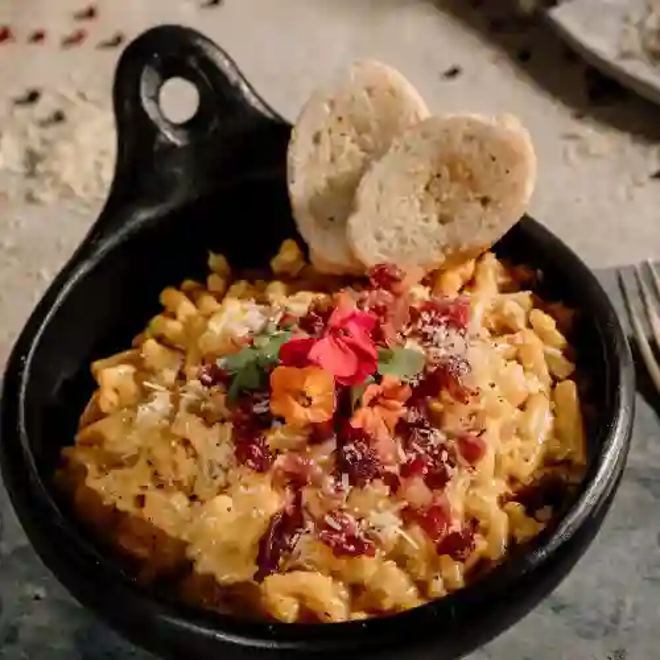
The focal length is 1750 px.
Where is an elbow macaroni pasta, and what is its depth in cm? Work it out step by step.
Pixel: (232, 506)
Edges: (62, 474), (581, 430)
Size in the image = √((581 − 62)² + (474 − 430)²) = 521 px
Actual size ≈ 14.9 cm
Depth = focal length × actual size ÷ size in the image = 1750 × 14.9 ÷ 521 = 50.0 cm
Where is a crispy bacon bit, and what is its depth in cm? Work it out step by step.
Pixel: (279, 539)
Edges: (258, 580), (300, 498)
Size in the image = √((300 − 258)² + (580 − 498)²) = 92 px
Actual size ≈ 2.5 cm
Depth = focal length × actual size ÷ size in the image = 1750 × 2.5 ÷ 92 = 47.6 cm
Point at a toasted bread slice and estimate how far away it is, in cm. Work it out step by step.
Pixel: (345, 153)
Edges: (316, 262), (379, 64)
Size in the image = √((379 − 316)² + (262 − 64)²) = 208 px
Actual size ≈ 6.7 cm
Depth = focal length × actual size ÷ size in the image = 1750 × 6.7 ÷ 208 = 56.4 cm
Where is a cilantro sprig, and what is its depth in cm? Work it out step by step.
Pixel: (252, 363)
Edges: (227, 399), (284, 331)
Size in the image = √((284 − 227)² + (399 − 331)²) = 89 px
Actual size ≈ 2.5 cm
Depth = focal length × actual size ÷ size in the image = 1750 × 2.5 ÷ 89 = 49.2 cm
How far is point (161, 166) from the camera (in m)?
0.574
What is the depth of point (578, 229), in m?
0.724
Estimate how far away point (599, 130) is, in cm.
77.0
